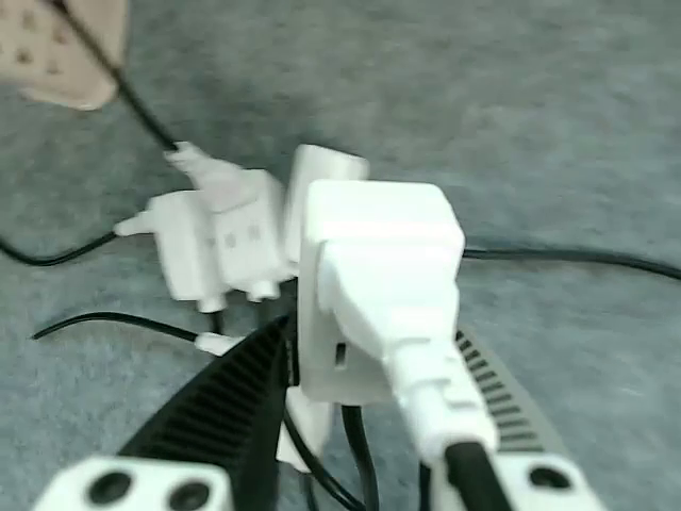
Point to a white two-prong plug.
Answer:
[378,270]

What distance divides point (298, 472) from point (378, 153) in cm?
15.1

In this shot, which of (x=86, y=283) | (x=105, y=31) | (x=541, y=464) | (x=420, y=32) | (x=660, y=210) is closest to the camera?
(x=541, y=464)

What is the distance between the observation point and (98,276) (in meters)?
0.261

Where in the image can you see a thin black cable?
(144,112)

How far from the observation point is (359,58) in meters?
0.213

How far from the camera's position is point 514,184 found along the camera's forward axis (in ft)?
0.638

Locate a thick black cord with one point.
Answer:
(472, 480)

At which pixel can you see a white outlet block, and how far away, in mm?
(218, 246), 211 mm

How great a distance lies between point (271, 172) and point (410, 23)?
0.089 meters

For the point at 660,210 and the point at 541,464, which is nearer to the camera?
the point at 541,464

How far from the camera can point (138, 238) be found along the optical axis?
252mm

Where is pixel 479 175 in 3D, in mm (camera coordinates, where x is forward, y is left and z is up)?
(198, -57, 33)

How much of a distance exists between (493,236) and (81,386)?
0.231 meters

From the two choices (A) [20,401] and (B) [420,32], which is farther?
(A) [20,401]

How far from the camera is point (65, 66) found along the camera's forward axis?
0.759ft

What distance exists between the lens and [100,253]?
0.852 feet

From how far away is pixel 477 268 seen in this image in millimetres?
200

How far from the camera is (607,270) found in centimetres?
18.5

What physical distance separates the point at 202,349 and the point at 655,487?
0.665 ft

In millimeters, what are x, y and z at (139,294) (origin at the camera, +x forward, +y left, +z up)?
(253, 105, -20)
